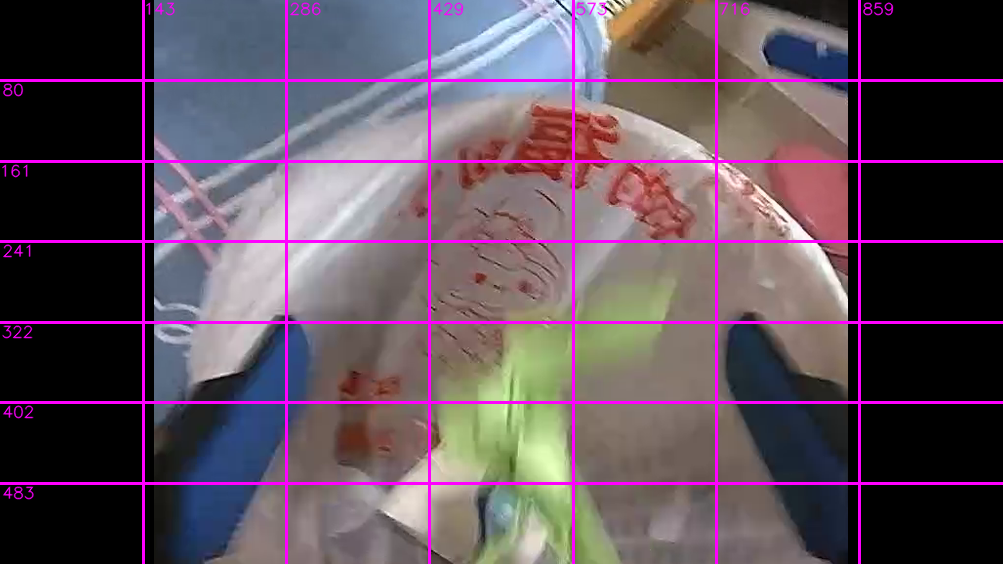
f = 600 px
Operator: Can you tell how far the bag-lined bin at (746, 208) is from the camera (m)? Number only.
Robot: 0.268
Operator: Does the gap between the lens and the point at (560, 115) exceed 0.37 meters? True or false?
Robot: False
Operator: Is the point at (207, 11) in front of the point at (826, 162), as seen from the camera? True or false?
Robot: True
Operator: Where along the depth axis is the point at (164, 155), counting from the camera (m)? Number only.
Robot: 0.225
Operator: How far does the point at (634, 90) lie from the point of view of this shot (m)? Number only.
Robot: 1.217
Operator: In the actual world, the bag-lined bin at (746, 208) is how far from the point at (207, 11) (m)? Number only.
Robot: 0.307
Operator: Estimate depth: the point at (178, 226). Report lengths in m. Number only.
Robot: 0.214
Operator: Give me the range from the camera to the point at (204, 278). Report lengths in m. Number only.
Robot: 0.212
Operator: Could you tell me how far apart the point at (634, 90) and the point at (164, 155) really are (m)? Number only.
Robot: 1.140
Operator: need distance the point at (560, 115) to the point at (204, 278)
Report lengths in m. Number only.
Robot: 0.160
